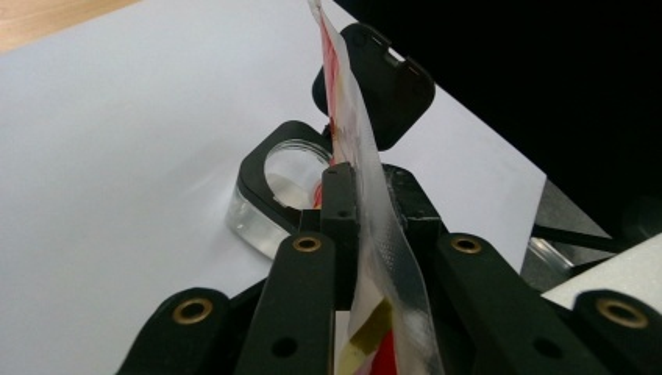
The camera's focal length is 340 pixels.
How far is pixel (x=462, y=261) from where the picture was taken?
70 mm
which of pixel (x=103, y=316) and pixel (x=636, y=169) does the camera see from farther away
pixel (x=636, y=169)
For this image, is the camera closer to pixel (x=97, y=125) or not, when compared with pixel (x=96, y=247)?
no
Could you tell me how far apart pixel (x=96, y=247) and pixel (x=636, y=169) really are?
1259 mm
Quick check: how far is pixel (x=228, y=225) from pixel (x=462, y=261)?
239 mm
